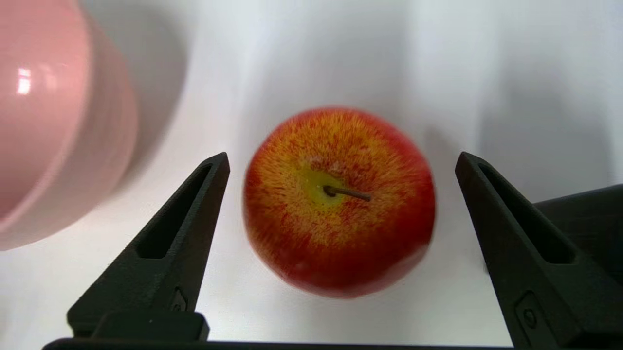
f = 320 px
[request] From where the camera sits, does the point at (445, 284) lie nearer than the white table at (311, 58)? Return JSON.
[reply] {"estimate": true}
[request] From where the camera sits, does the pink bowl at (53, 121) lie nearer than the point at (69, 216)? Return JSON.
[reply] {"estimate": false}
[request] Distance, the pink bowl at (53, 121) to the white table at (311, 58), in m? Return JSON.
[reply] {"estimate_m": 0.194}
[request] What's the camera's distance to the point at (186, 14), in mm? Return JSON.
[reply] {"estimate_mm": 264}
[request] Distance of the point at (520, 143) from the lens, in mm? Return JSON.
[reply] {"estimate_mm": 197}
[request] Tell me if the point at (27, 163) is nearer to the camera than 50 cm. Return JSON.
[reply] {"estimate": true}
